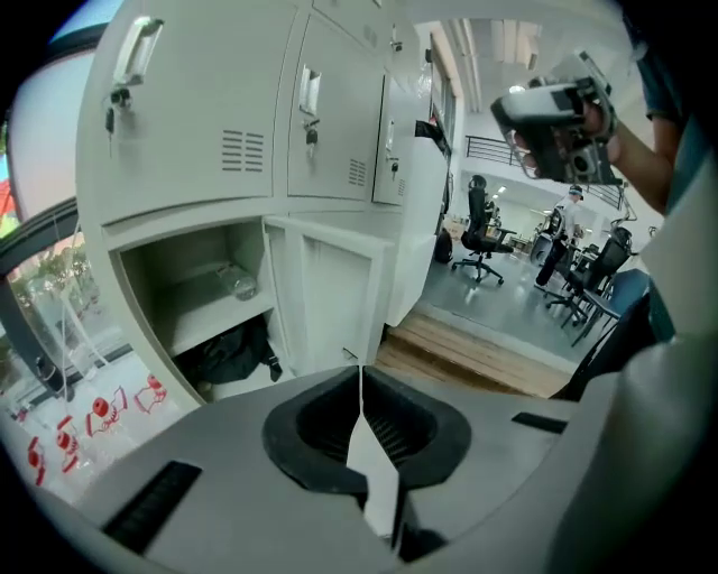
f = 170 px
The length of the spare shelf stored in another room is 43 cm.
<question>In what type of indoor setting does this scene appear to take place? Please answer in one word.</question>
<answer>Office</answer>
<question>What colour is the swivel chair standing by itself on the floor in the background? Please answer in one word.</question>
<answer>Black</answer>
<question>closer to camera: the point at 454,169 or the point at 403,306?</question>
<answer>the point at 403,306</answer>
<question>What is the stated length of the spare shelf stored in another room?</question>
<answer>43 cm</answer>
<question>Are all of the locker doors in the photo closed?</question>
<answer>No, one is open.</answer>
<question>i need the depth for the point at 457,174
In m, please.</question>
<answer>3.93 m</answer>
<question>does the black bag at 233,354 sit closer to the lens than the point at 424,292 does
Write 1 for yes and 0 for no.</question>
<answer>1</answer>
